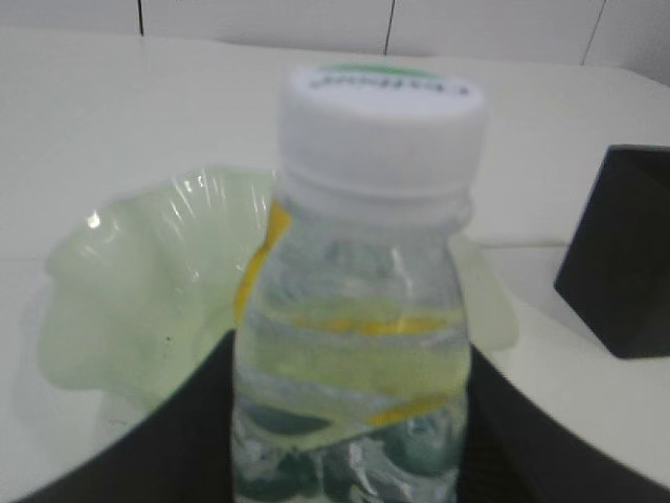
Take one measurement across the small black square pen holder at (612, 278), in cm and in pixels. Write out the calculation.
True size ≈ 12.1 cm
Opposite edges: (612, 147), (612, 352)
Size in the image = 352 − 147 = 205 px
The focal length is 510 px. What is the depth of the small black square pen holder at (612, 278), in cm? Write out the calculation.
Distance from the camera = focal length × true size / size in the image = 510 × 12.1 / 205 = 30.1 cm
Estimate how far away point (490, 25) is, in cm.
90.1
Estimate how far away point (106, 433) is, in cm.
22.7
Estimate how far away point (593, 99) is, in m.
0.801
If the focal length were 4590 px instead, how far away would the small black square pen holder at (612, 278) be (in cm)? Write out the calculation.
Distance from the camera = focal length × true size / size in the image = 4590 × 12.1 / 205 = 270.9 cm
